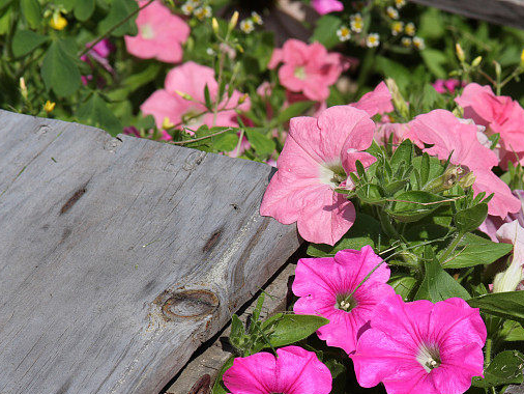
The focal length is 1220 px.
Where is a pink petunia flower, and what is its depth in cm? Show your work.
Location: (319, 172)
Edge pixels: (298, 230), (345, 106)
Apparent size = sqrt((345 - 298)^2 + (230 - 106)^2) = 133 px
True size: about 6.9 cm
Depth = focal length * true size / apparent size = 1220 * 6.9 / 133 = 63.3 cm
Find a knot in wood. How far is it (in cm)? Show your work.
Location: (190, 305)
Edge pixels: (162, 309), (219, 301)
Apparent size = sqrt((219 - 162)^2 + (309 - 301)^2) = 58 px
True size: about 2.8 cm
Depth = focal length * true size / apparent size = 1220 * 2.8 / 58 = 58.9 cm
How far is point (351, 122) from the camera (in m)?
0.64
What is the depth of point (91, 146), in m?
0.69
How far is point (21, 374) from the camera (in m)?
0.56
